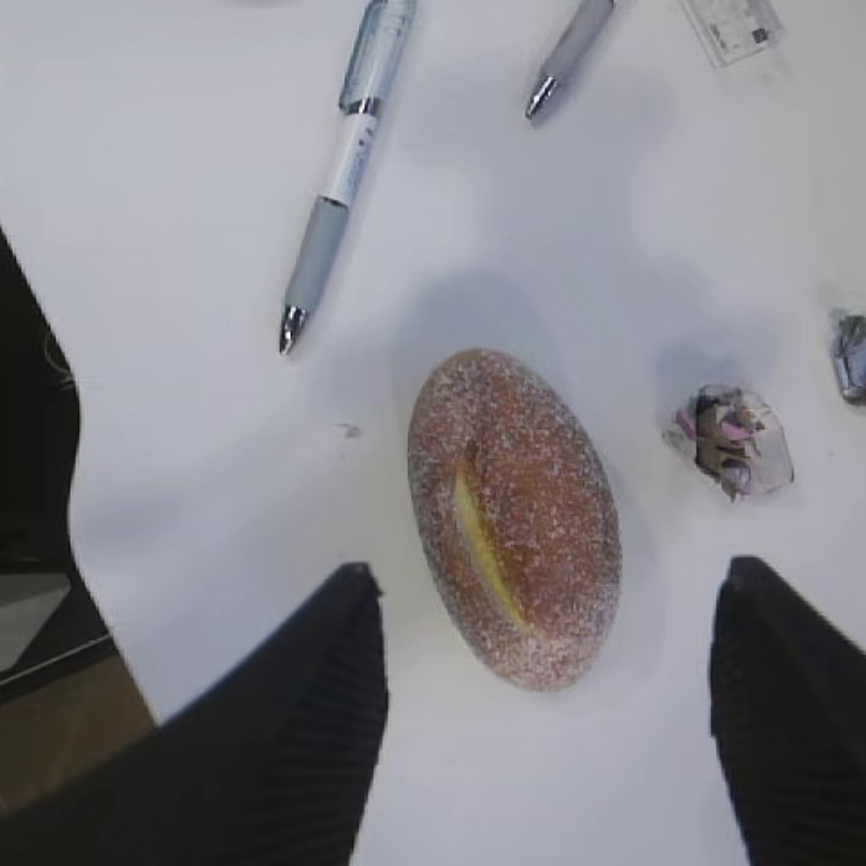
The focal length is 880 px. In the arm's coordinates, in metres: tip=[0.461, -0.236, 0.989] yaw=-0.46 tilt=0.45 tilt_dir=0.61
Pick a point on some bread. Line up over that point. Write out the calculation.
Bread: pixel (516, 515)
Spot straight below the gripper: (424, 466)
Error right in the picture ≈ 0.025 m
Error up in the picture ≈ -0.013 m
Picture right, in the arm's axes = (cos(yaw), sin(yaw)) = (cos(-0.46), sin(-0.46)) = (0.896, -0.444)
Picture up, in the arm's axes = (-sin(yaw), cos(yaw)) = (0.444, 0.896)
Move = error right × picture right + error up × picture up = 0.025 × (0.896, -0.444) + (-0.013) × (0.444, 0.896) = (0.017, -0.023) m
Target = tip + move = (0.461, -0.236) + (0.017, -0.023) = (0.478, -0.259) m
Distance to move = √(0.017² + (-0.023)²) = 0.029 m
Lined up before moving (within 0.02 m)? 0.029 ≥ 0.02, so no
